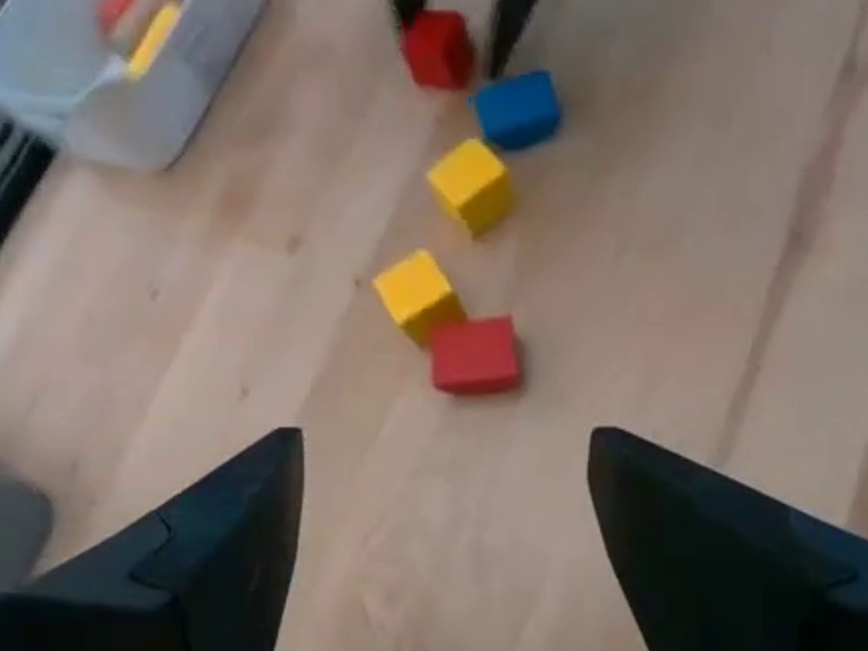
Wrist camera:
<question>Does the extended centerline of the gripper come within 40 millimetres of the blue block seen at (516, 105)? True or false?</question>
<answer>False</answer>
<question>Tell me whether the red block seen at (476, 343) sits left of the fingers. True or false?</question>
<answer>False</answer>
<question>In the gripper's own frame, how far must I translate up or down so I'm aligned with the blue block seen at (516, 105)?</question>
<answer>0.058 metres up</answer>
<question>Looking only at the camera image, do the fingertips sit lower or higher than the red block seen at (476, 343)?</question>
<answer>Lower</answer>
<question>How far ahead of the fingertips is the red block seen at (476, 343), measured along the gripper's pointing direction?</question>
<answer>0.180 metres</answer>
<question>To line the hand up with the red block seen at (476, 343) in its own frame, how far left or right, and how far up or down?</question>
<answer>0.033 metres right / 0.044 metres down</answer>
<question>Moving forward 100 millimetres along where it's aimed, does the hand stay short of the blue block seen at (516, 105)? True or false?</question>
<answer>True</answer>
